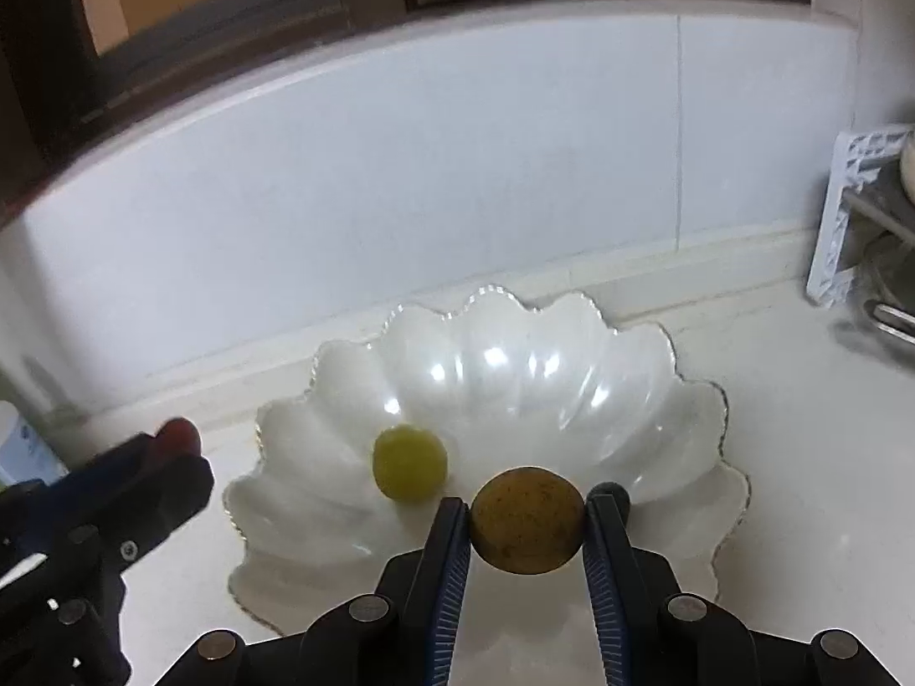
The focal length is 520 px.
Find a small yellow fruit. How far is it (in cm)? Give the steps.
Position in the image: (408, 455)
Opposite edges: (409, 425), (409, 503)
Apparent span = 503 - 425 = 78 px
True span ~ 4.7 cm
Distance from the camera = focal length * true span / apparent span = 520 * 4.7 / 78 = 31.3 cm
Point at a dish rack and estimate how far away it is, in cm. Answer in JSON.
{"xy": [864, 180], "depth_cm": 31.6}
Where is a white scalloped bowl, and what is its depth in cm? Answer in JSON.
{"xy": [557, 391], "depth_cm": 35.0}
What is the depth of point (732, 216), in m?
0.41
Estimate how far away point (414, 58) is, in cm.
27.0
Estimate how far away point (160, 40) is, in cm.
29.9
